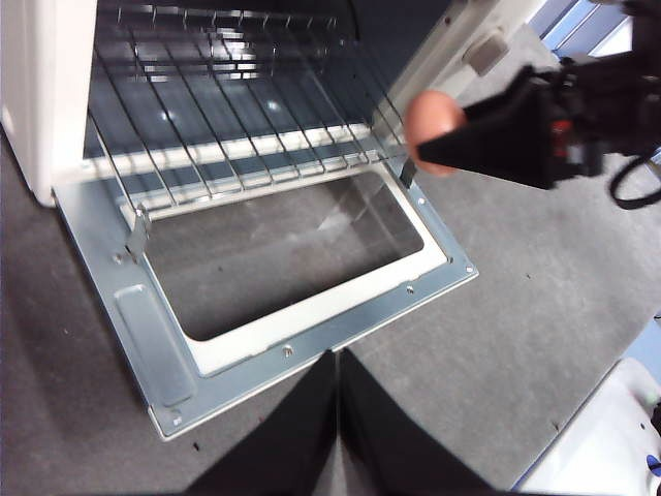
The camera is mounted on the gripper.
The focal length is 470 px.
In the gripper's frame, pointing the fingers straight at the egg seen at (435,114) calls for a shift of 2.5 in to the right and 1.8 in up.
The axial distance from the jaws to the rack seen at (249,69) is 14.7 in.
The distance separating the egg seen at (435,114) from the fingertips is 9.3 in.
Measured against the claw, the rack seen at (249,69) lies left.
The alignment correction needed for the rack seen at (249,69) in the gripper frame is 3.4 in to the left and 2.9 in up.
